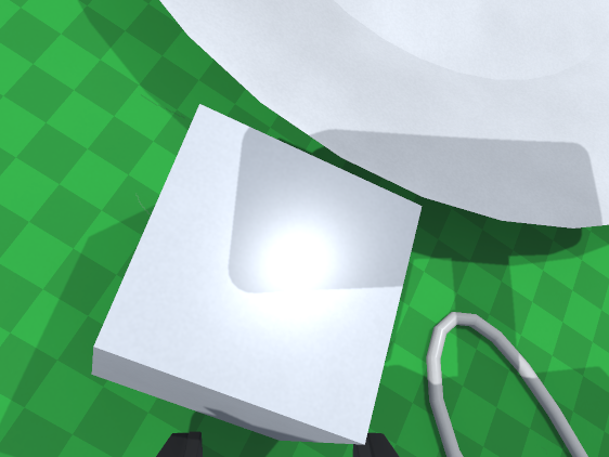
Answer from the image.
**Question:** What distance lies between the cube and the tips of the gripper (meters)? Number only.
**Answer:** 0.029

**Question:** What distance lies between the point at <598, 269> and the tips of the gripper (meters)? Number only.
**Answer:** 0.126

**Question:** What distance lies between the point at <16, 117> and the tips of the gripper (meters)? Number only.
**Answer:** 0.095

